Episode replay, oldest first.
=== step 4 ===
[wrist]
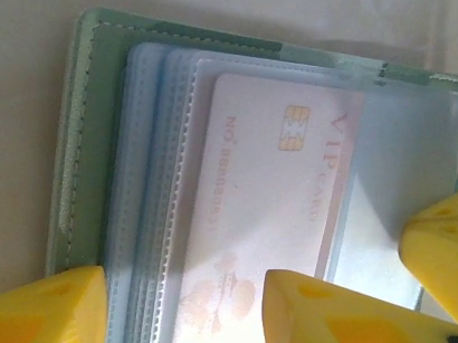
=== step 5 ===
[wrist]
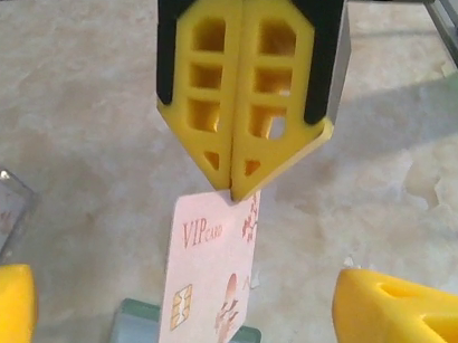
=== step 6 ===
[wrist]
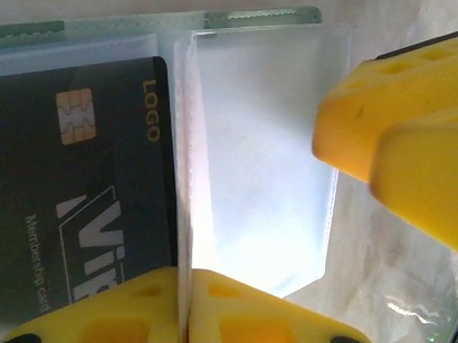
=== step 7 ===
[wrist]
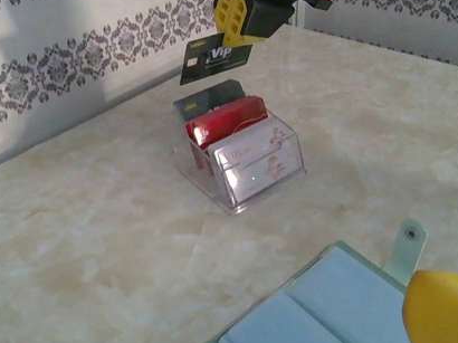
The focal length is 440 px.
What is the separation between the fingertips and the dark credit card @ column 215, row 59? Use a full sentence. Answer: The gap from the gripper tips to the dark credit card @ column 215, row 59 is around 35.7 cm.
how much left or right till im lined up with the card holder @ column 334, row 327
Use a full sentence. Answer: Relative to the jaws, the side-to-side position of the card holder @ column 334, row 327 is 10.8 cm right.
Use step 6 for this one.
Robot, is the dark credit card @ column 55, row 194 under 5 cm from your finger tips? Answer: Yes.
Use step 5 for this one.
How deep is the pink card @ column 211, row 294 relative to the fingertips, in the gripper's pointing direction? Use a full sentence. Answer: Moving straight along its axis, the tool tip reaches the level of the pink card @ column 211, row 294 after 2.7 cm.
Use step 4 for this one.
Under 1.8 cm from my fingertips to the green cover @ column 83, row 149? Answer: No.
